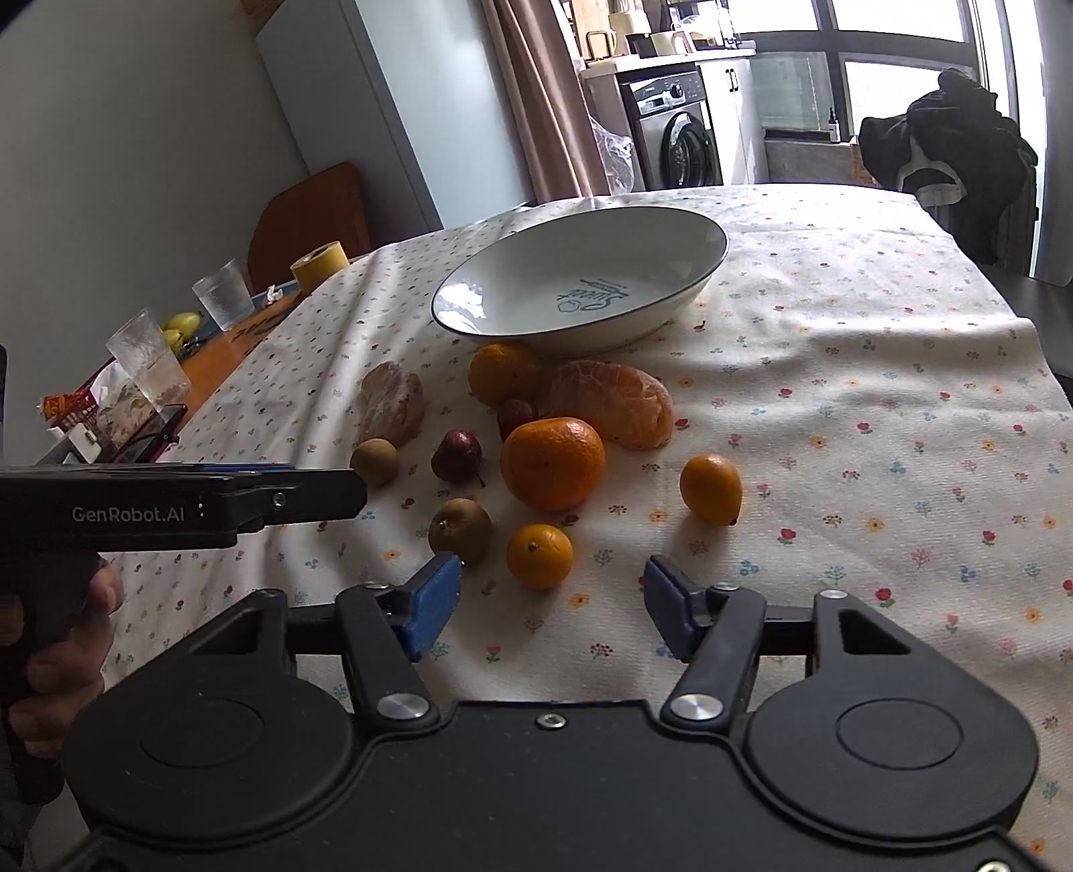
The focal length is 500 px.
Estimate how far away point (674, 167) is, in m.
1.658
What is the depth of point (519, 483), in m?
0.208
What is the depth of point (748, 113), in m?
2.050
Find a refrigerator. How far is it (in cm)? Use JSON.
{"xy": [396, 89], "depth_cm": 87.7}
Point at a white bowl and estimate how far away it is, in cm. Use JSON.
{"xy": [583, 283], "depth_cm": 37.3}
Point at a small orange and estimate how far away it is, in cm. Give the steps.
Location: (553, 458)
Endpoints: (502, 474), (605, 456)
Size in the image = √((605 - 502)² + (474 - 456)²) = 105 px
Actual size ≈ 4.4 cm
Distance from the camera = focal length · actual size / size in the image = 500 · 4.4 / 105 = 21.0 cm
